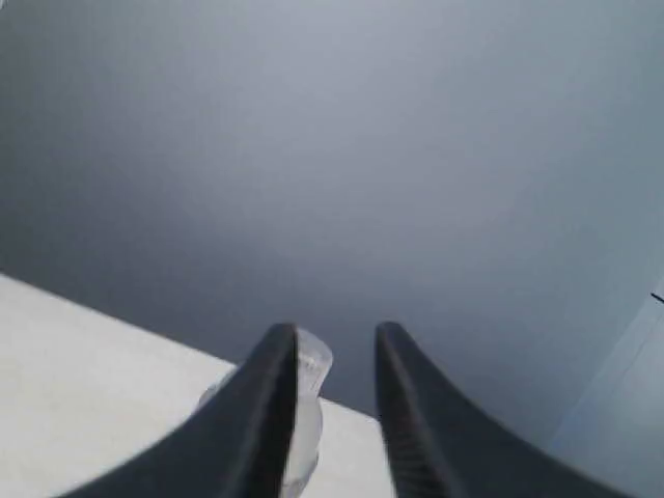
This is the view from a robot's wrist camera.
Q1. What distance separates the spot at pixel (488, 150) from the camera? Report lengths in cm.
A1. Approximately 105.2cm.

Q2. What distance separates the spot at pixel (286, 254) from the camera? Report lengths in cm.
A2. Approximately 103.9cm.

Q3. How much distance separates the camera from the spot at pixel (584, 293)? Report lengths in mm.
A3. Approximately 1201mm.

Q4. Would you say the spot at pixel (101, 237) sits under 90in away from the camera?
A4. Yep.

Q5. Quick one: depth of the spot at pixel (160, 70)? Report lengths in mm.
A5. Approximately 904mm.

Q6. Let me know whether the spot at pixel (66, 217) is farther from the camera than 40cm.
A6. Yep.

